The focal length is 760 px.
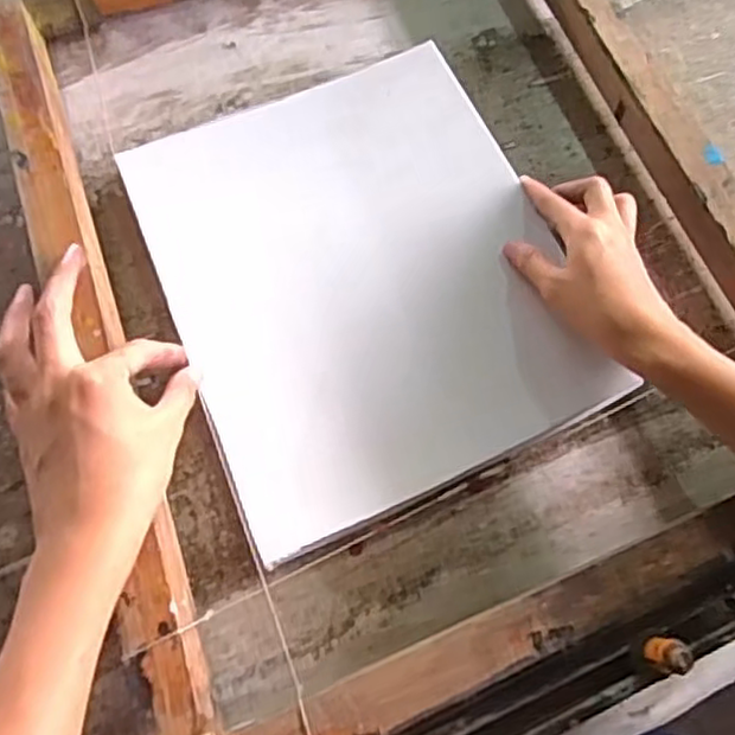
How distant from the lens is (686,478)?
439 millimetres

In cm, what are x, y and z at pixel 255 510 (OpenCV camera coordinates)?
(-5.6, 7.2, 42.3)

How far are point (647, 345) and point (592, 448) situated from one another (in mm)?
85

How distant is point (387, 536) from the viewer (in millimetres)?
432

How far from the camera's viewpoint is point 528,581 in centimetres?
42.6

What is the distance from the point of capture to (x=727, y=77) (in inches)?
20.21

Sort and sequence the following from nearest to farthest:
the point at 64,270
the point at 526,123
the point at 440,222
the point at 64,270 < the point at 440,222 < the point at 526,123

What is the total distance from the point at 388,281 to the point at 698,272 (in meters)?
0.200

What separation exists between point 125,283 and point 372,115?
0.187m

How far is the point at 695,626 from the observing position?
39.0 centimetres

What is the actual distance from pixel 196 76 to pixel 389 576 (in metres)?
0.355

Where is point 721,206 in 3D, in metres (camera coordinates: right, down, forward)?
(0.213, -0.096, 0.432)

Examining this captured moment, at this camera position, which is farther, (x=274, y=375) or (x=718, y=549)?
(x=274, y=375)

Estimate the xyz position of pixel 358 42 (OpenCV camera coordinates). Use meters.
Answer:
(-0.007, -0.238, 0.536)

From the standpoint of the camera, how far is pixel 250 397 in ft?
1.447

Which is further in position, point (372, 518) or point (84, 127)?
point (84, 127)

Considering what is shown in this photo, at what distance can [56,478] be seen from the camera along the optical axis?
37.1 cm

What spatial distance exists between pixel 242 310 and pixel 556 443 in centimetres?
19.8

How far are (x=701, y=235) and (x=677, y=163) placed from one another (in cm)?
4.8

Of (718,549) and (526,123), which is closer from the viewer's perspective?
(718,549)

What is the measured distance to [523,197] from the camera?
464 mm

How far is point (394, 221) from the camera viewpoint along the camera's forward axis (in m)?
0.469

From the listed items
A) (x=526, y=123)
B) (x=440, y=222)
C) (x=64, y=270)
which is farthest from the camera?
(x=526, y=123)
